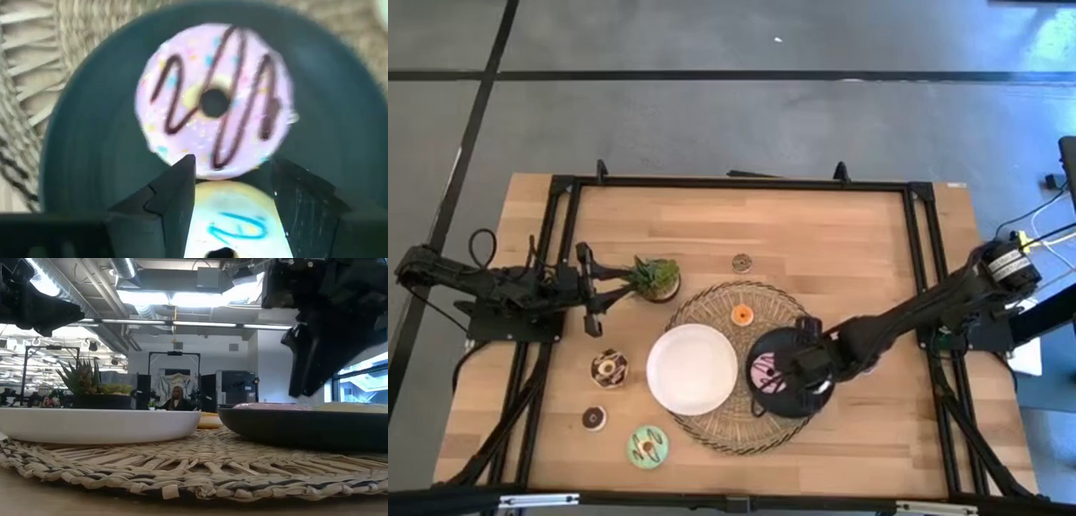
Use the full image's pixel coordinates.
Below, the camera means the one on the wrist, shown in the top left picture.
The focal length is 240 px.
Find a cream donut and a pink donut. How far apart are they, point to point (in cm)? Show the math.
Cream donut: at (229, 227), depth ≈ 11.9 cm
Pink donut: at (214, 100), depth ≈ 12.4 cm
Offset across the image ≈ 6.4 cm
Depth offset = 12.4 - 11.9 = 0.5 cm
Distance = sqrt(offset across the image^2 + depth offset^2) = sqrt(6.4^2 + 0.5^2) = 6.4 cm
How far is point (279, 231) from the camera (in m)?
0.118
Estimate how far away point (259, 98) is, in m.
0.124
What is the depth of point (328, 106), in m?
0.149
